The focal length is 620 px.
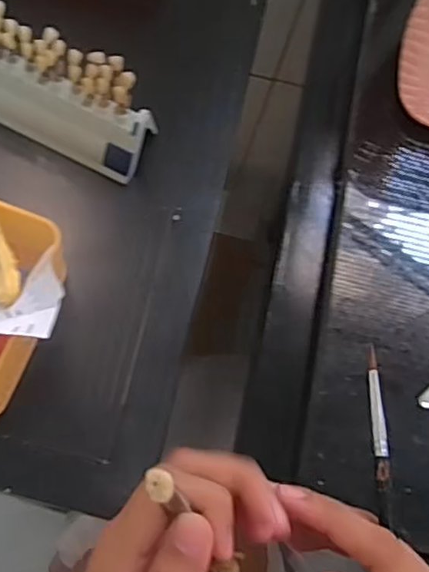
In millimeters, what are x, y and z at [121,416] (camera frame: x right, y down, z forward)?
(-66, 90, 421)

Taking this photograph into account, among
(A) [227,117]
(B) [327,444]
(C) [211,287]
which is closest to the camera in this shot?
(B) [327,444]

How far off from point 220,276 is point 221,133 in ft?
0.411

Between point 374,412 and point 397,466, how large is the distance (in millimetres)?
98

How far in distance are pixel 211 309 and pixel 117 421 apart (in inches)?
4.42

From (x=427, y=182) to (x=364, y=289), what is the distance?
0.108 meters

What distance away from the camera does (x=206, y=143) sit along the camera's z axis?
51.0 cm

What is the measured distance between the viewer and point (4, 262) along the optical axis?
1.280 ft

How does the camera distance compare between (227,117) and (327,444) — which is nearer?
(327,444)

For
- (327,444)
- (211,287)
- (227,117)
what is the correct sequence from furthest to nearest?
(227,117)
(211,287)
(327,444)

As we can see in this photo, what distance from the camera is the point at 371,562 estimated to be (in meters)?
0.255

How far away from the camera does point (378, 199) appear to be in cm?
45.1

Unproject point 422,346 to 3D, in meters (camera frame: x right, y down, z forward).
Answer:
(0.127, 0.037, 0.397)

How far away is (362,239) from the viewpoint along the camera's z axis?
1.383ft

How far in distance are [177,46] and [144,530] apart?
44.9 centimetres

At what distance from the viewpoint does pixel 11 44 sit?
43.5cm

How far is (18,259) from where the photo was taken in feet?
1.344

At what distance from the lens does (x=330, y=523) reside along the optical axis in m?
0.260

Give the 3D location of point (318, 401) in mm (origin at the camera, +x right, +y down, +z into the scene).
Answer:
(61, 70, 381)

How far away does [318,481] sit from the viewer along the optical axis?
355 millimetres

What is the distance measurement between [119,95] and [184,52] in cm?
15.5

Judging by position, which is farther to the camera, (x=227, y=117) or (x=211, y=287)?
(x=227, y=117)
